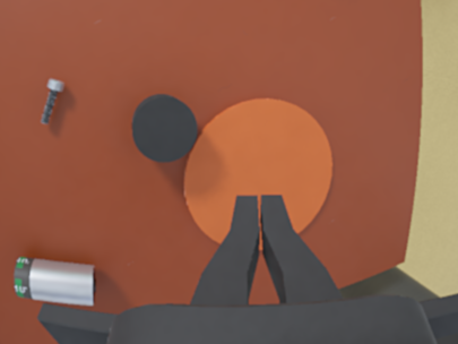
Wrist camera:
Operator: vertical offset of the cylinder at pixel column 164, row 128 from the tool axis in the end effector's frame in cm?
Robot: Approximately 0.5 centimeters up.
Operator: After a 12 centimeters push forward along its pointing axis, is the end effector still shy of the cylinder at pixel column 164, row 128? Yes or no?
Robot: no
Operator: The battery at pixel column 54, row 281 - up or down from the gripper's centerline in the wrist image?
Robot: That's a move down.
Operator: Give the sideways, vertical and forward/back distances from the fingertips to the bolt at pixel column 51, row 99. In cm, please.
Robot: 11.0 centimeters to the left, 2.4 centimeters up and 5.9 centimeters forward, relative to the hand.
Operator: Looking at the image, is the battery at pixel column 54, row 281 situated on the gripper's left or right?
Robot: Left!
Operator: Horizontal and vertical move so the jaws point at the surface at column 88, row 303 in cm?
Robot: Roughly 10.2 centimeters to the left and 8.6 centimeters down.
